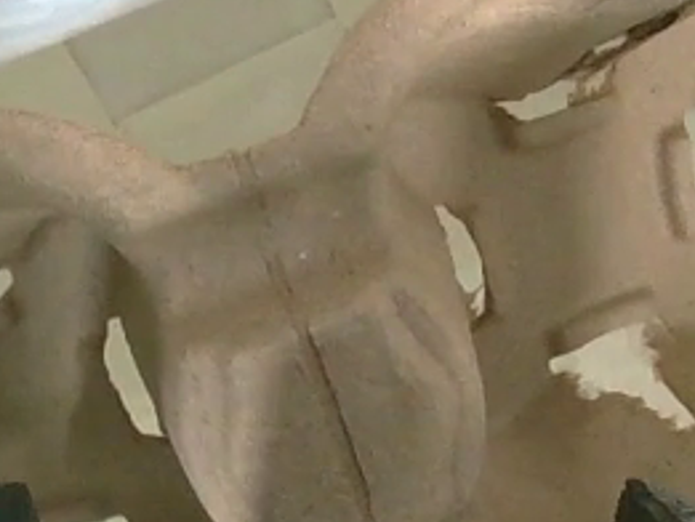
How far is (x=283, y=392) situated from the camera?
116 mm

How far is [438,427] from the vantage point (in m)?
0.120

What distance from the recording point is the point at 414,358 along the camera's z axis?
0.117 m

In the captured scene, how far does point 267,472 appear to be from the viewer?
0.389ft

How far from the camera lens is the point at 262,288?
11.8 centimetres

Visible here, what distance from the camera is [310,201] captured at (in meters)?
0.121

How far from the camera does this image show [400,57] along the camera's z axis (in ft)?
0.407
